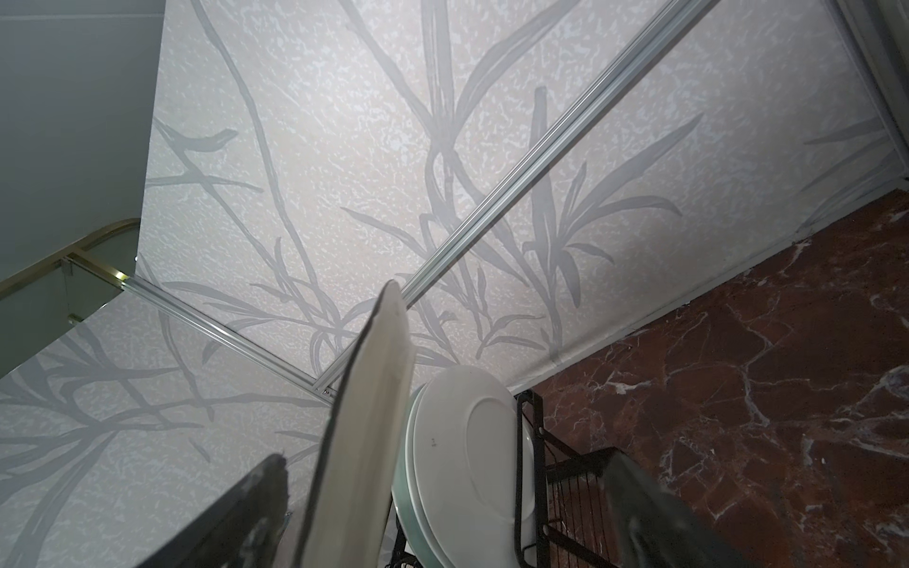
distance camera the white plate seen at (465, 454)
0.30 m
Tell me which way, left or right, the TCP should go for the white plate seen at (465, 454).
right
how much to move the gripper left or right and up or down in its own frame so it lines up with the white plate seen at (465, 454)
0.02 m right / 0.18 m down
